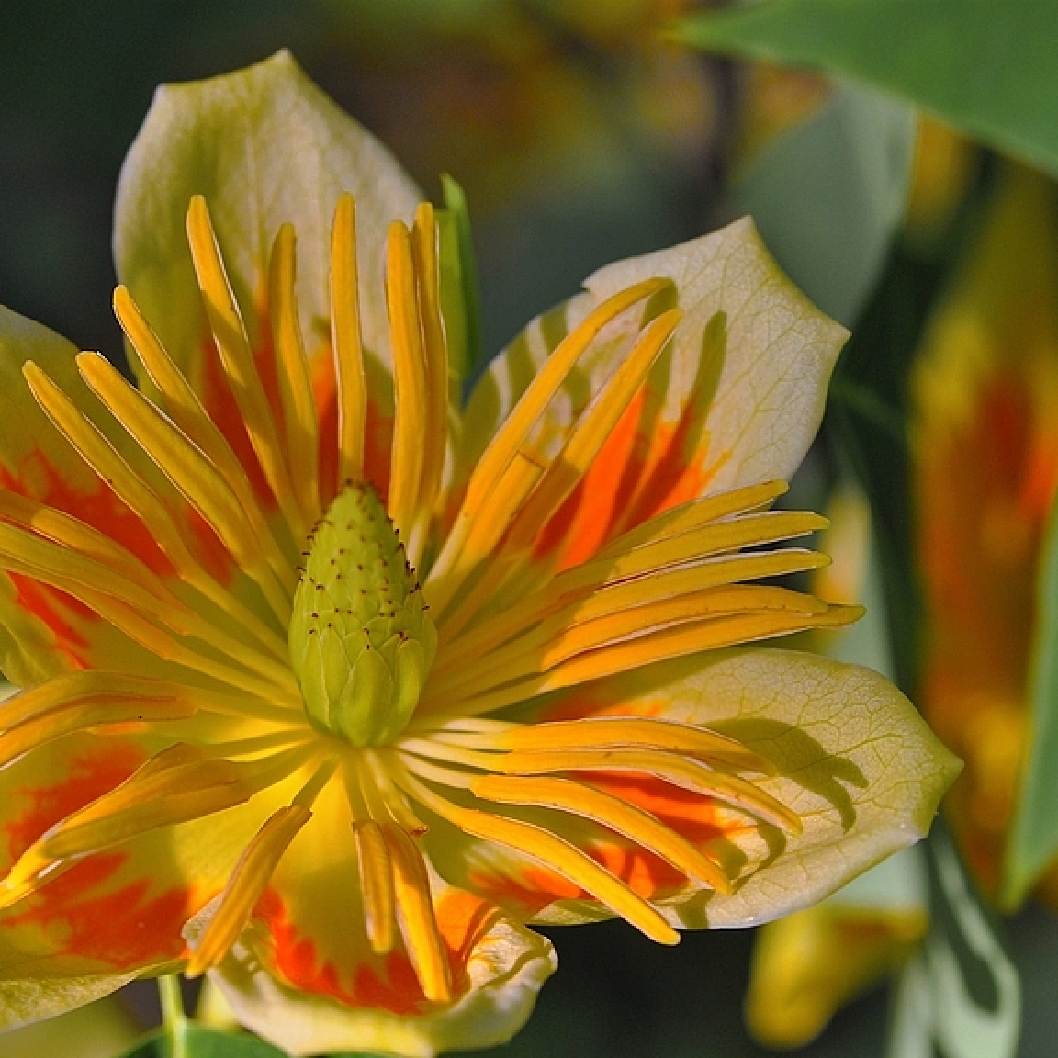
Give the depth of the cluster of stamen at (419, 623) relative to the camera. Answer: Roughly 18.7 cm.
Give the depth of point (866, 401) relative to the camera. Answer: Roughly 21.6 cm.
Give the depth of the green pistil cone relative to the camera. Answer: Roughly 18.3 cm.
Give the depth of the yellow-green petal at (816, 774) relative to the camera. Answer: Roughly 17.3 cm.
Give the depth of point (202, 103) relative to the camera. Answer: Roughly 19.0 cm.
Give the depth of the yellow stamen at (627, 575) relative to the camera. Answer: Roughly 18.0 cm.
